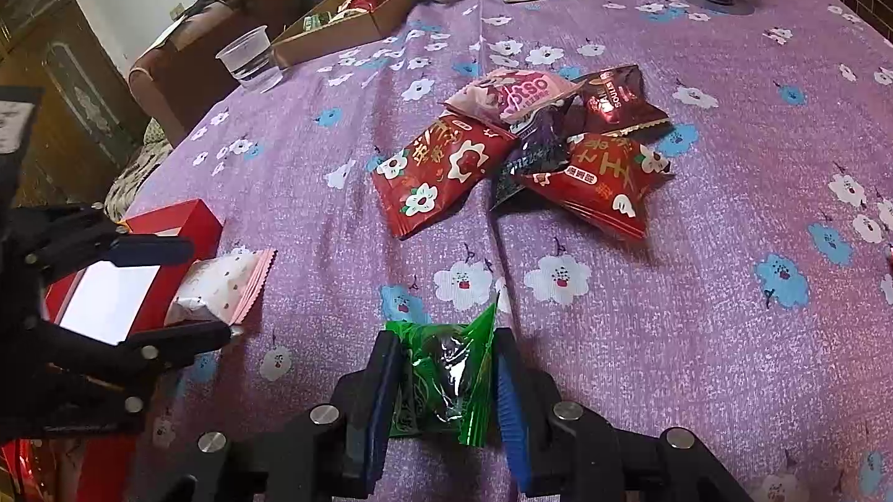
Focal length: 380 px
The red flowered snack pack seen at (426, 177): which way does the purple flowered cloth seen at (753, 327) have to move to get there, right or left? left
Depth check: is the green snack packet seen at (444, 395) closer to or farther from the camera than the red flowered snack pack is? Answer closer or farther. closer
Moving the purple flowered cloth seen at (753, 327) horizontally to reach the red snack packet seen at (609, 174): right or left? left
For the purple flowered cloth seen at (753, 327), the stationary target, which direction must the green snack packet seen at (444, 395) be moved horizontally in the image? right
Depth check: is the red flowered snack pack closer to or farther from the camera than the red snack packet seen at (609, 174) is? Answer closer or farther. farther
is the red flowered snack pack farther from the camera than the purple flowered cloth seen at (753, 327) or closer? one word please farther
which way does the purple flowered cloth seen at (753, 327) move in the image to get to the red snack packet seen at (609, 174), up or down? up
